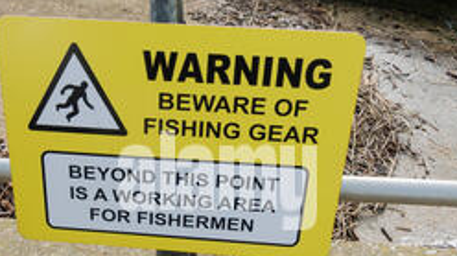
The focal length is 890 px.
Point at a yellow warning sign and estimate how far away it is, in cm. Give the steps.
Position in the image: (177, 135)
Endpoints: (8, 120), (347, 146)
Span in the image = √((347 - 8)² + (146 - 120)²) = 340 px
True span ≈ 56.5 cm
Depth = focal length · true span / span in the image = 890 · 56.5 / 340 = 147.9 cm
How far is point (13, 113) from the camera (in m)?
1.500
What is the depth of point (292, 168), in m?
1.482
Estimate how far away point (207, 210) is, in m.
1.534
